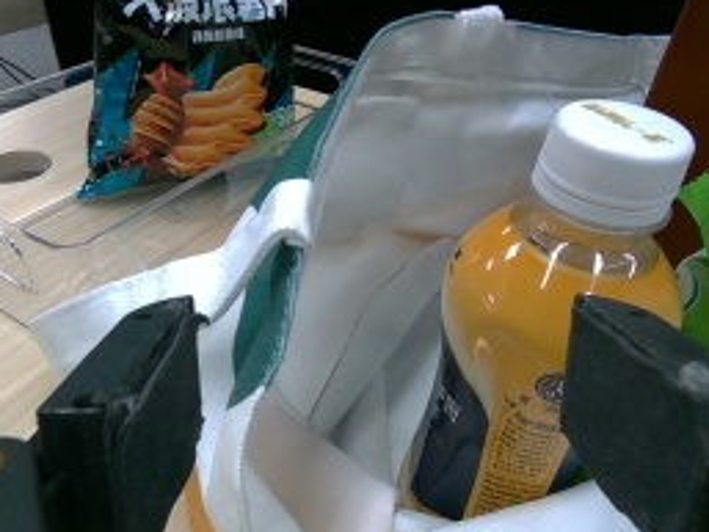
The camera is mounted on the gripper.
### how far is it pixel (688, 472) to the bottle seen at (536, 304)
7.2 centimetres

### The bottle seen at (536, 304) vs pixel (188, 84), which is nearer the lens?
The bottle seen at (536, 304)

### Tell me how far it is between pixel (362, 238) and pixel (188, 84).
13.5 centimetres

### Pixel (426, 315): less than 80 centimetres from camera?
Yes

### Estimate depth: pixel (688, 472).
7.0 centimetres

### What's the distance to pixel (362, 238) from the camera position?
32.1 centimetres

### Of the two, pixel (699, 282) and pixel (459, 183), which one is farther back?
Pixel (459, 183)

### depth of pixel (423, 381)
28.4 centimetres

